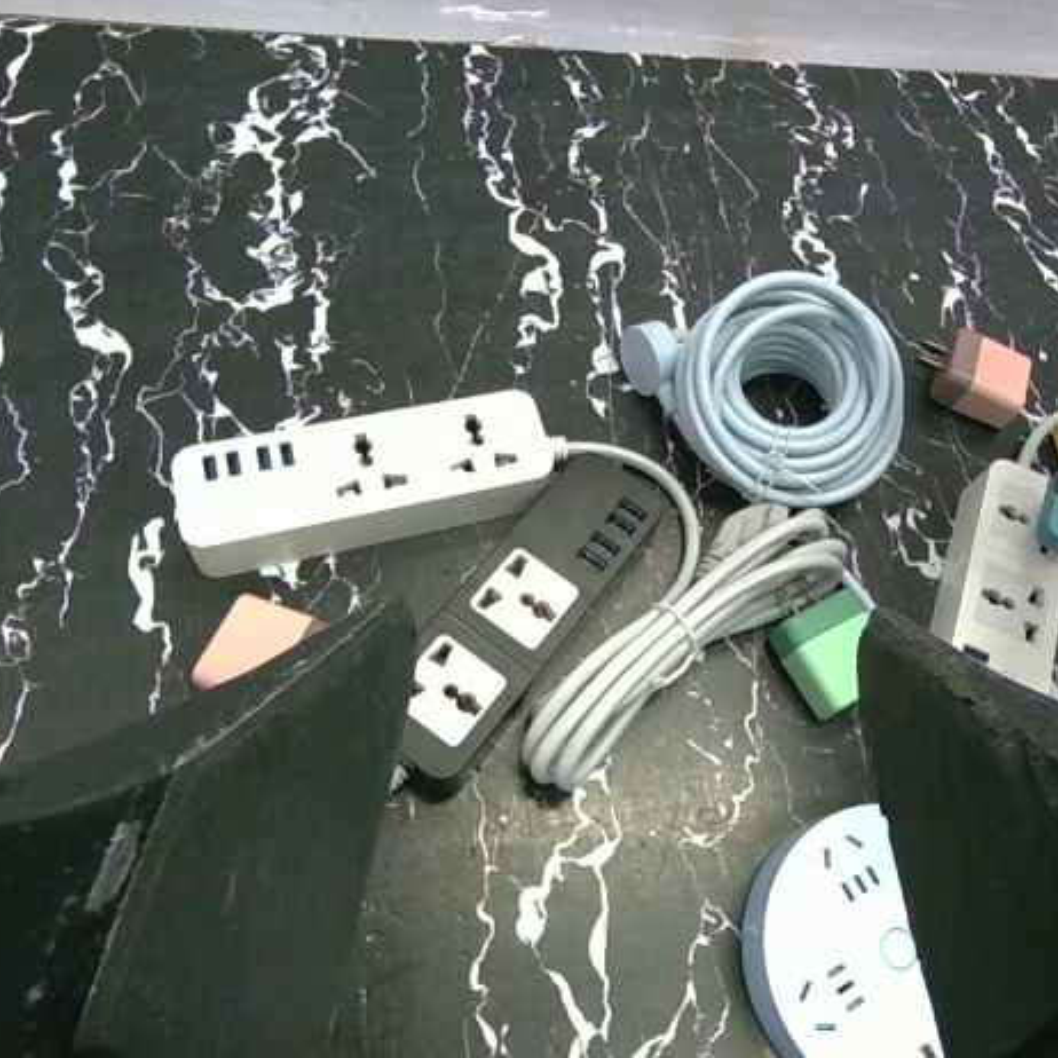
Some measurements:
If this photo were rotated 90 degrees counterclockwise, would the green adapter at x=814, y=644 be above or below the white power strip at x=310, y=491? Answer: above
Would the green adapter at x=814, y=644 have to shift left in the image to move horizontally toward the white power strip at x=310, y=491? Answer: yes
